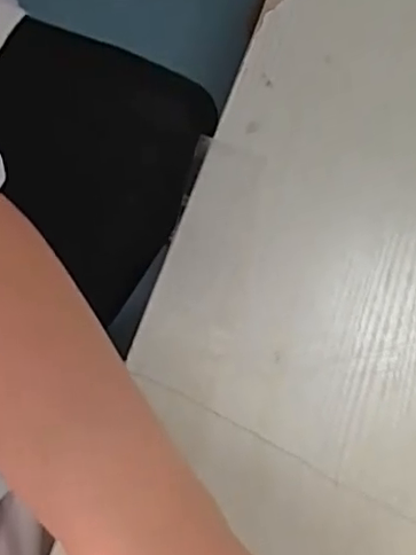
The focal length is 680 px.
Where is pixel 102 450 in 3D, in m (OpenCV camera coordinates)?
(-0.030, 0.051, 0.196)

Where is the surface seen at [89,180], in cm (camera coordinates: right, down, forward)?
(-13.4, -10.9, 78.4)

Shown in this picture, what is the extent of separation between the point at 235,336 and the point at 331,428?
65 mm

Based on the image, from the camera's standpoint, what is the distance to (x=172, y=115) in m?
0.755

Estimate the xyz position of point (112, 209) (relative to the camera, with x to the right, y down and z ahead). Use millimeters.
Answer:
(-110, -78, 798)

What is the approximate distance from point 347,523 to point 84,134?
569mm

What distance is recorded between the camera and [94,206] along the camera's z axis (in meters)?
0.797

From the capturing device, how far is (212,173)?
0.391m

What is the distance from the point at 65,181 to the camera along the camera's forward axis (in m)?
0.783

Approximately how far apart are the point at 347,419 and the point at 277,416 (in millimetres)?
34

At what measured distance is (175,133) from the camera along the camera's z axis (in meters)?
0.761

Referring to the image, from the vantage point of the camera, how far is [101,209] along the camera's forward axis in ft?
2.617

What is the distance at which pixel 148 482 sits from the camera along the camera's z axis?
184mm

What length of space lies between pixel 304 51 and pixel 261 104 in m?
0.051

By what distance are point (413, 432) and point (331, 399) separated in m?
0.043

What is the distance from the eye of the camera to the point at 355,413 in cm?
32.9

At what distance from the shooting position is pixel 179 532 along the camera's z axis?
167mm
